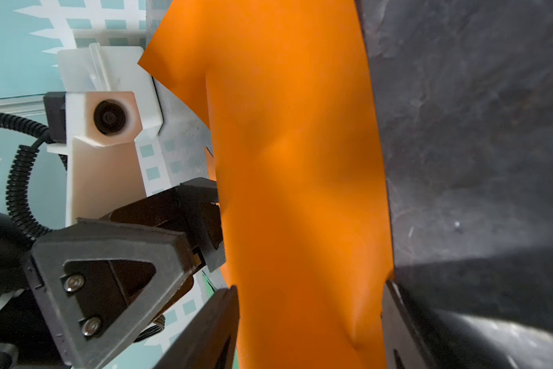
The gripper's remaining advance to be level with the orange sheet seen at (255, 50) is 0.056 m.
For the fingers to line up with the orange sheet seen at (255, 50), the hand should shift 0.022 m left.
